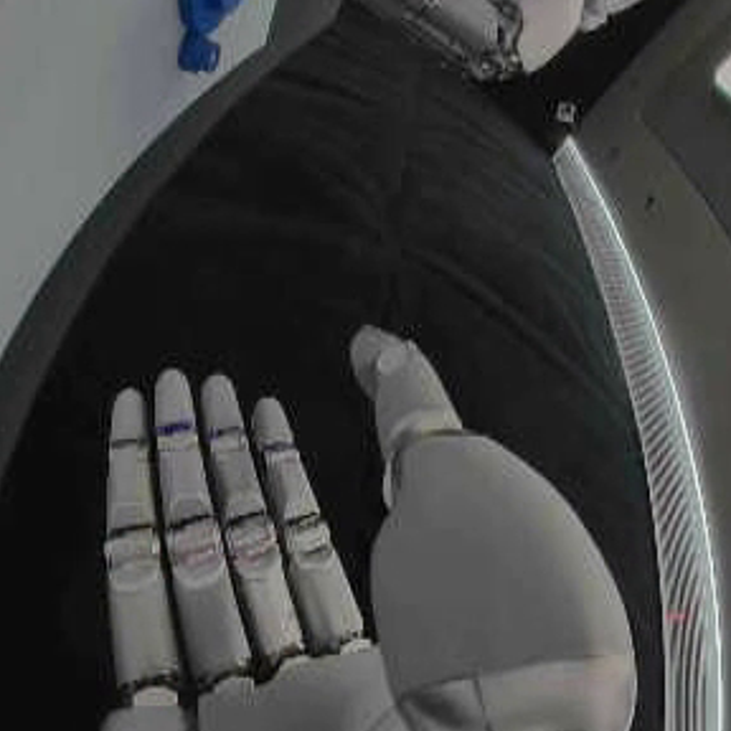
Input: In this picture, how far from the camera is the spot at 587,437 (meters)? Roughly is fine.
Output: The depth is 1.15 meters.
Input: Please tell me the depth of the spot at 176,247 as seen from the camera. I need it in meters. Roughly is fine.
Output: About 0.73 meters from the camera.
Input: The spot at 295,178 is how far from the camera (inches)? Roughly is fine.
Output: That's 39 inches.
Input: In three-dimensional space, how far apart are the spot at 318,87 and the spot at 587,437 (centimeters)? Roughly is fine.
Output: About 155 centimeters, straight-line.
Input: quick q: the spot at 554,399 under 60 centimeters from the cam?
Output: No
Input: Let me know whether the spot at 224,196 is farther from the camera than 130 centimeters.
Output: No
